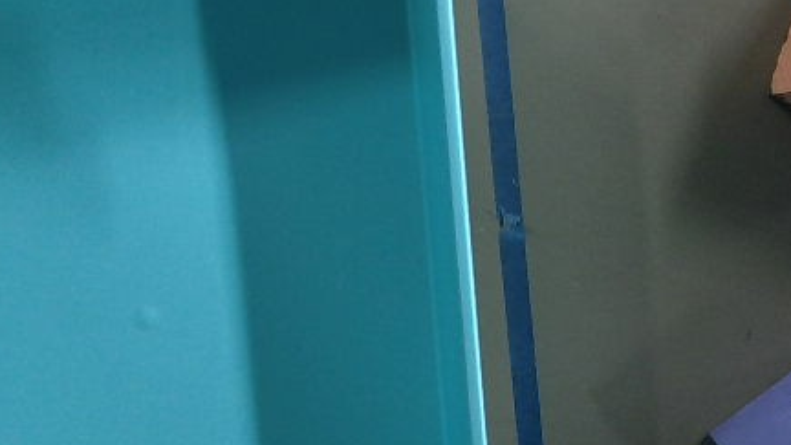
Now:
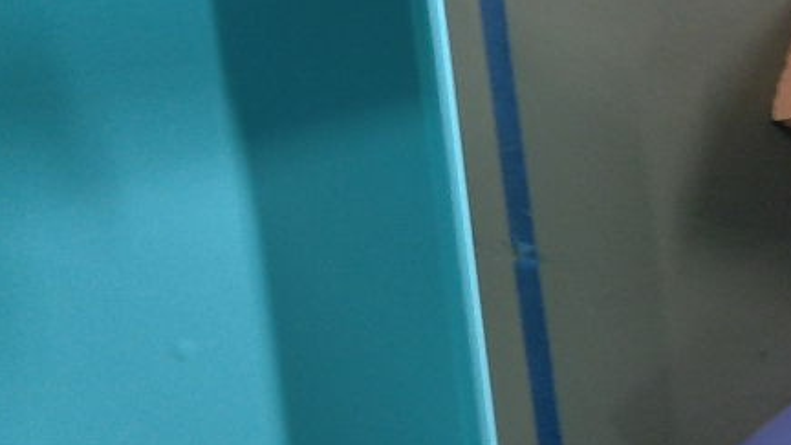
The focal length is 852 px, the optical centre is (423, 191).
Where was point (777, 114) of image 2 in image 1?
[776, 87]
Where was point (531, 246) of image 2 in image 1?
[518, 217]
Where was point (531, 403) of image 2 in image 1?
[513, 379]
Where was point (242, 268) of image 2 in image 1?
[214, 233]
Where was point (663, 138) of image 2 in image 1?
[658, 109]
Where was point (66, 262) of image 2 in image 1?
[25, 223]
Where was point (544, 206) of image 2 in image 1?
[533, 176]
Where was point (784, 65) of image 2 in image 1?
[784, 38]
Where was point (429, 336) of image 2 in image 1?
[410, 308]
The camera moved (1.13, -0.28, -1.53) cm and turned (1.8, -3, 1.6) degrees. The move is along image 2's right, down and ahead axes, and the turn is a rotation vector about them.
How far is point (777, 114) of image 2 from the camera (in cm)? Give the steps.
In image 1: (776, 87)
Lens distortion: small
With the camera's turn undone = (776, 87) rotated by (-1.8, 3, -1.6) degrees = (825, 101)
Parallax in x = 825 - 777 = 48 px
Pixels from centre = 825 - 423 = 402 px
Depth = (focal length · move right - pixels from centre · move ahead) / parallax = (852 · 1.13 - 402 · (-1.53)) / 48 = (962.76 - (-615.06)) / 48 = 1577.82 / 48 = 32.9 cm
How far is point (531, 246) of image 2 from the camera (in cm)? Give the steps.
In image 1: (518, 217)
Lens distortion: small
With the camera's turn undone = (518, 217) rotated by (-1.8, 3, -1.6) degrees = (565, 241)
Parallax in x = 565 - 531 = 34 px
Pixels from centre = 565 - 423 = 142 px
Depth = (focal length · move right - pixels from centre · move ahead) / parallax = (852 · 1.13 - 142 · (-1.53)) / 34 = (962.76 - (-217.26)) / 34 = 1180.02 / 34 = 34.7 cm
